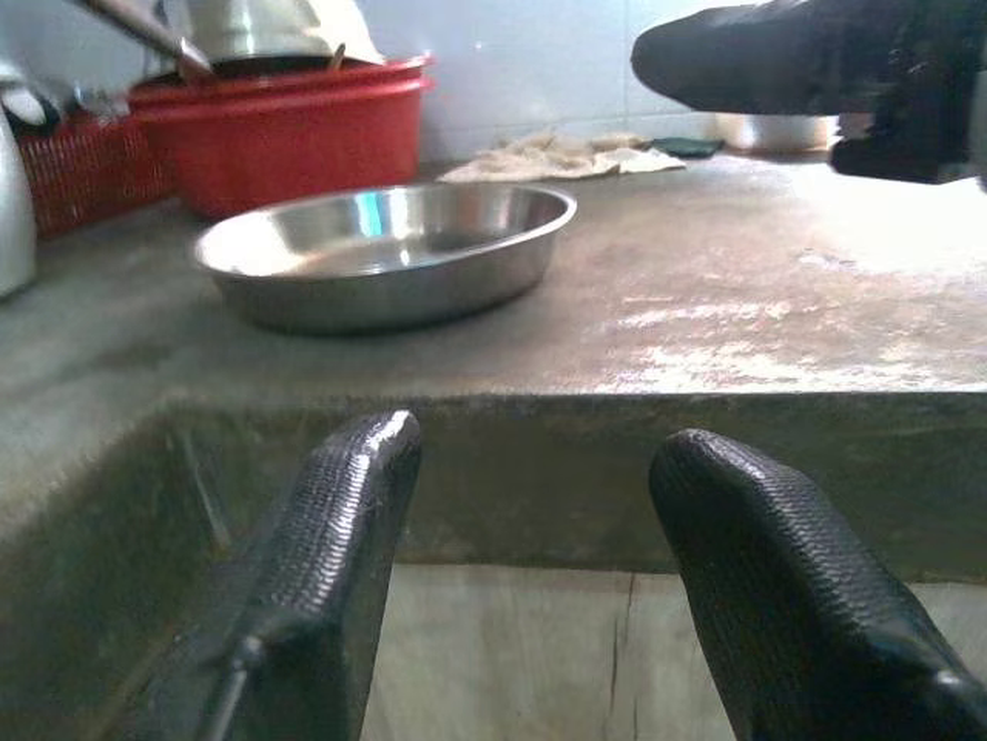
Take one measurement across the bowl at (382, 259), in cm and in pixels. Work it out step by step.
Actual span ≈ 14.3 cm
Edges: (213, 277), (553, 241)
Span in the image = √((553 - 213)² + (277 - 241)²) = 342 px
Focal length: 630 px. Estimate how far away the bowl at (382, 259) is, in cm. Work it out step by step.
Depth = focal length × actual span / span in the image = 630 × 14.3 / 342 = 26.3 cm
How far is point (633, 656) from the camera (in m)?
0.28
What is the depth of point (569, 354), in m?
0.23
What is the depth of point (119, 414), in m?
0.22
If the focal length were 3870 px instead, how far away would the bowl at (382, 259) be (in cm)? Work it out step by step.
Depth = focal length × actual span / span in the image = 3870 × 14.3 / 342 = 161.8 cm
